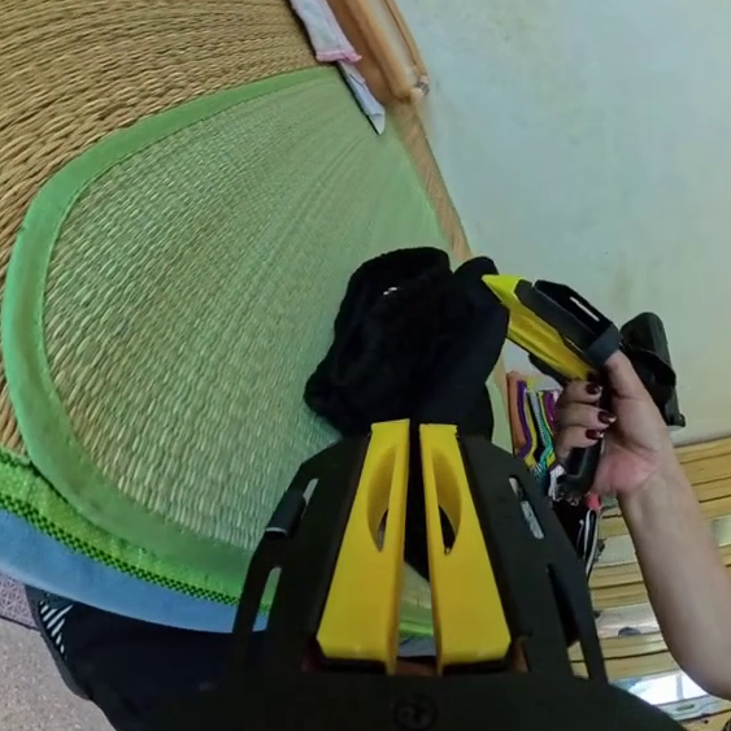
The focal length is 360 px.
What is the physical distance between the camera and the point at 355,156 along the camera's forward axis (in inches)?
17.06

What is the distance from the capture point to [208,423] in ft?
0.522

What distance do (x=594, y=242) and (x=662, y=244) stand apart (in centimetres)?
25.3

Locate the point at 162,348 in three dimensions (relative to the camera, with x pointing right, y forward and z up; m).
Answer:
(-0.086, 0.146, 0.010)

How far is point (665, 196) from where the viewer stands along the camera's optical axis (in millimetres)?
827

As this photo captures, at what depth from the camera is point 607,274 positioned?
1107 millimetres

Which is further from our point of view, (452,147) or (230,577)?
(452,147)

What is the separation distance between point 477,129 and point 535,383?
104.3cm

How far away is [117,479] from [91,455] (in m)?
0.013

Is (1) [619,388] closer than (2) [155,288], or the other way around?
(2) [155,288]

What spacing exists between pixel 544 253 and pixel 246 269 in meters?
1.166

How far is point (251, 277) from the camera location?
0.215 meters

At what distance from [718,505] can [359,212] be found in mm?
2377

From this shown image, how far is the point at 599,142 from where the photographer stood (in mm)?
790

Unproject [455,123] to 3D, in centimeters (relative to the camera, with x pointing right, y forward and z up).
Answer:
(21.5, 87.7, 66.7)

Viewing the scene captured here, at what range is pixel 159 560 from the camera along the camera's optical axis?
0.117 meters

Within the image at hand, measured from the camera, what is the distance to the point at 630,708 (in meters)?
0.029

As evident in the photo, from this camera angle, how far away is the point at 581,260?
1098 mm

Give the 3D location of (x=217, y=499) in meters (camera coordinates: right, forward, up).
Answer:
(-0.068, 0.149, -0.056)

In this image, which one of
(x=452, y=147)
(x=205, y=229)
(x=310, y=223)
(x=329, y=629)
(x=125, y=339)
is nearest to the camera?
(x=329, y=629)

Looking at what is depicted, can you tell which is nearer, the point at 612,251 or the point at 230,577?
the point at 230,577

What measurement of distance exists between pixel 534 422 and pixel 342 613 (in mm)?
1483

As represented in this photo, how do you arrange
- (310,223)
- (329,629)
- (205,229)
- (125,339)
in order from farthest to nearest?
(310,223)
(205,229)
(125,339)
(329,629)
